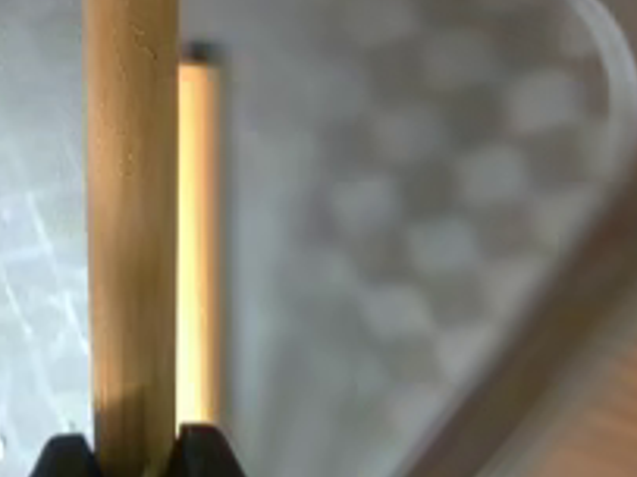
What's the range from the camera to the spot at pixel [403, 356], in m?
Roughly 0.230 metres from the viewpoint.
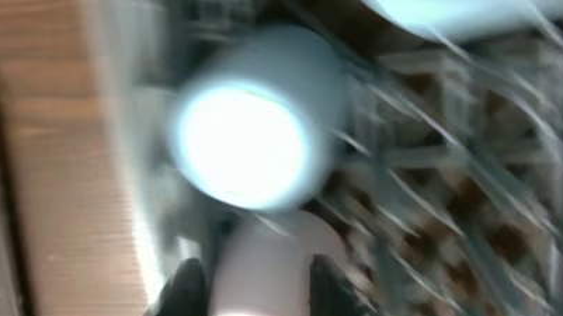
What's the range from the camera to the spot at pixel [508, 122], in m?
Roughly 0.261 metres from the viewpoint.
